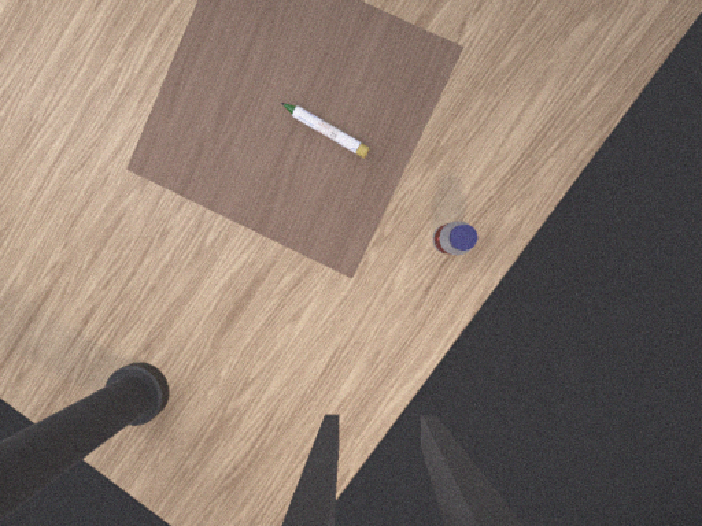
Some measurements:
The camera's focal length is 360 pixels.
Going straight from the bottle at <454, 237> to the marker at <328, 130> covers 23.0 cm.
The z-distance from the camera to the marker at <328, 130> is 49.5 cm.
Looking through the camera, the bottle at <454, 237> is about 41.2 cm away.
The distance of the spot at pixel <32, 445> from the spot at pixel <425, 170> is about 53.7 cm.
